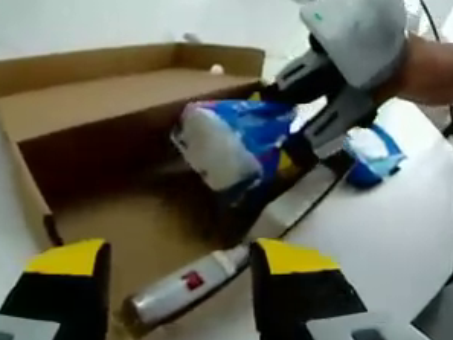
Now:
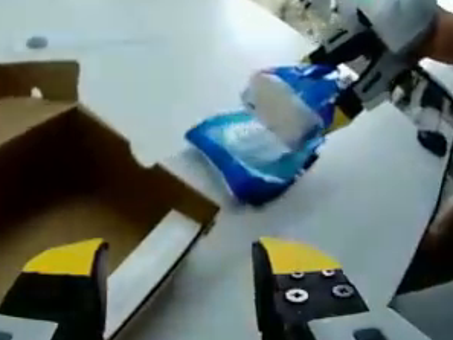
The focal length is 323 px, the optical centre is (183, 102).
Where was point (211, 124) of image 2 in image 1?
hidden
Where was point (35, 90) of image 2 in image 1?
[216, 66]
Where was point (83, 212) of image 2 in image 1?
hidden
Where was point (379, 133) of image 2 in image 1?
[444, 169]
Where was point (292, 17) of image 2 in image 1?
hidden
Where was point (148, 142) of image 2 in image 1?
hidden
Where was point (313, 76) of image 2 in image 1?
moved
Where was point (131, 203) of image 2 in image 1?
hidden
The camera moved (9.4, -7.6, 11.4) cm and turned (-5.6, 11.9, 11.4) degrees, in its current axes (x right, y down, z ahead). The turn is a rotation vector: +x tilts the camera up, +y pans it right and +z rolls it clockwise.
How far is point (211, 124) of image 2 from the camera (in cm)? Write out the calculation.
Same point in image 1: hidden, so can't triangulate
Depth ≈ 38.3 cm
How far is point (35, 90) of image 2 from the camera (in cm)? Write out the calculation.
Same point in image 1: (216, 66)
Lens distortion: too large to triangulate
Depth ≈ 31.3 cm
